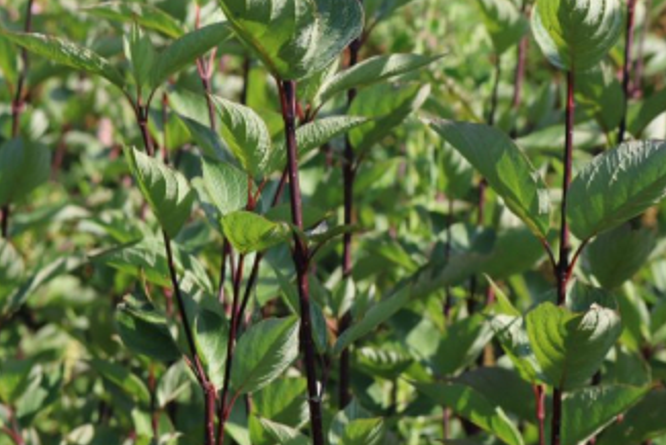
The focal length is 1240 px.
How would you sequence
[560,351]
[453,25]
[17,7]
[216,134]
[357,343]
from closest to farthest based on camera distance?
[560,351]
[216,134]
[357,343]
[17,7]
[453,25]

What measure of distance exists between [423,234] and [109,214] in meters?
0.51

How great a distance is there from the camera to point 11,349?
196 cm

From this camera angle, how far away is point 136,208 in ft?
6.47

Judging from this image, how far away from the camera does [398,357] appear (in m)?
1.49

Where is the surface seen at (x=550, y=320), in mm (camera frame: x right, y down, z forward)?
(177, 80, 1009)

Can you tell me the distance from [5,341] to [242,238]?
1.10m

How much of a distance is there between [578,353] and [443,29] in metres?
1.69

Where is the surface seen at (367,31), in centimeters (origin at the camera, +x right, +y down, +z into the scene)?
(4, -24, 156)

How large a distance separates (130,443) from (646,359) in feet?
2.31

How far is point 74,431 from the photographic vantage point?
1649 millimetres

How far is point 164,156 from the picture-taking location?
4.68 feet

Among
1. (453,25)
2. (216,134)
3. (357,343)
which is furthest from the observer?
(453,25)

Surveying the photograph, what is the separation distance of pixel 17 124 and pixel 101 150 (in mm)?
479

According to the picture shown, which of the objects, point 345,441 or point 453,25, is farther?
point 453,25

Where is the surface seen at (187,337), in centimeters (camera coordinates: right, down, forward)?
(-14, 11, 117)

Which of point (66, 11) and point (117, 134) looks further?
point (117, 134)

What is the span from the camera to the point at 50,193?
2.67m

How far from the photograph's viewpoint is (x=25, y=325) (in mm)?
2229

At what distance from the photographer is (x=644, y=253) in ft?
4.22

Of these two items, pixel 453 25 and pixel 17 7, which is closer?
pixel 17 7

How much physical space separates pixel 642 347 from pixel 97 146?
3.55 feet

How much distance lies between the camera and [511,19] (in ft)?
5.32
